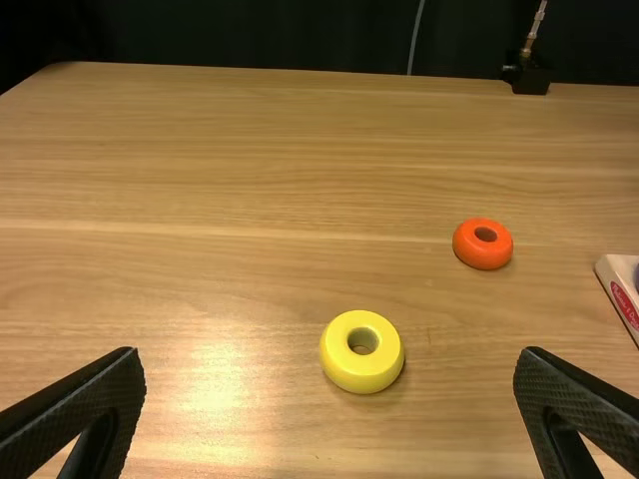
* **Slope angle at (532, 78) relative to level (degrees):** 86°
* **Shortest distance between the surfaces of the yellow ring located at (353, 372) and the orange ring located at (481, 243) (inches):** 3.6 inches
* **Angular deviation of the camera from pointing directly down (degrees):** 47°
